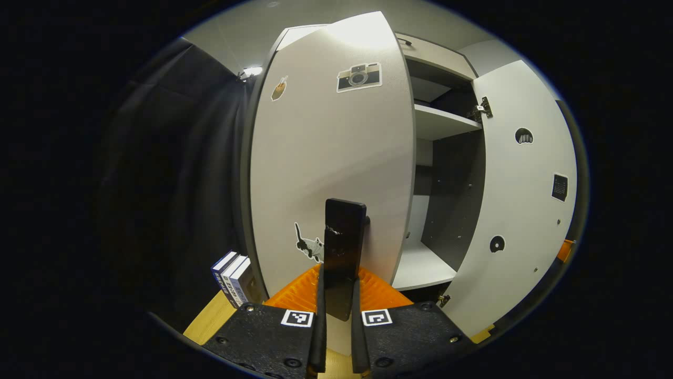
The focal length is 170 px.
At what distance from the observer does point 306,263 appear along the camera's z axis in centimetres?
15.2

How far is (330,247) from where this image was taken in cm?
10.5

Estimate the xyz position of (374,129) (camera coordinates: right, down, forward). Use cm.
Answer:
(2.8, -5.0, 11.0)

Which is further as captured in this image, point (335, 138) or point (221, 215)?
point (221, 215)

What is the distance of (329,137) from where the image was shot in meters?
0.126

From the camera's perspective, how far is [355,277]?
0.096m

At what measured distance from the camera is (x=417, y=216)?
482mm

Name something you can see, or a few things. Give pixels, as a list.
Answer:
- white double-door shoe cabinet [447, 58]
- wooden floor [207, 321]

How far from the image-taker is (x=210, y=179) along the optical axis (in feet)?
2.011

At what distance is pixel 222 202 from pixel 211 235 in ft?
0.627

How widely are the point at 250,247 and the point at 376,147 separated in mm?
184

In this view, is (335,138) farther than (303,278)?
Yes

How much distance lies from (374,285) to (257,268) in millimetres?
159

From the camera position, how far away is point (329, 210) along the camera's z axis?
10.4cm

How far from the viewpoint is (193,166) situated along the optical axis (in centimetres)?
52.8

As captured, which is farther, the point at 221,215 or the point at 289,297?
the point at 221,215

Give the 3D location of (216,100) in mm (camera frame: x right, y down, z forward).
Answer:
(-583, -510, 550)

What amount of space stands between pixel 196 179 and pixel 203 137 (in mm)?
219
